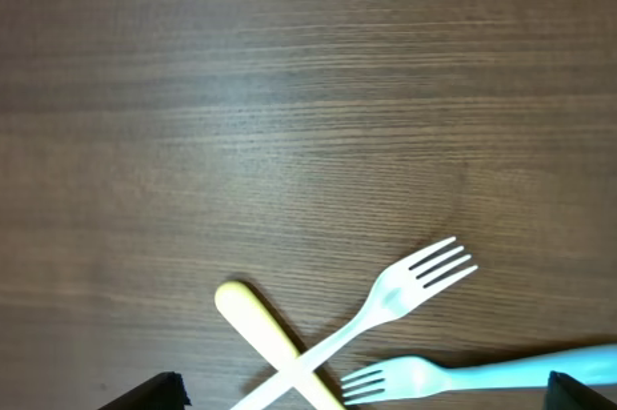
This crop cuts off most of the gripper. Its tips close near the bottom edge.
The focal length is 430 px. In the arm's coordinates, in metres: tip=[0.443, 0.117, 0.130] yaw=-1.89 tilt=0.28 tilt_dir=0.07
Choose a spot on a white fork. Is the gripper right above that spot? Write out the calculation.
White fork: at (412, 280)
Going straight down, the gripper lands at: (395, 252)
Offset right in the picture ≈ 0.010 m
Offset up in the picture ≈ -0.015 m
Picture right, in the arm's axes = (cos(yaw), sin(yaw)) = (cos(-1.89), sin(-1.89)) = (-0.314, -0.949)
Picture up, in the arm's axes = (-sin(yaw), cos(yaw)) = (0.949, -0.314)
Move = offset right × picture right + offset up × picture up = 0.010 × (-0.314, -0.949) + (-0.015) × (0.949, -0.314) = (-0.017, -0.005) m
Target = tip + move = (0.443, 0.117) + (-0.017, -0.005) = (0.426, 0.112) m
Length of the move = √((-0.017)² + (-0.005)²) = 0.018 m
Lined up (within 0.02 m)? 0.018 < 0.02, so yes
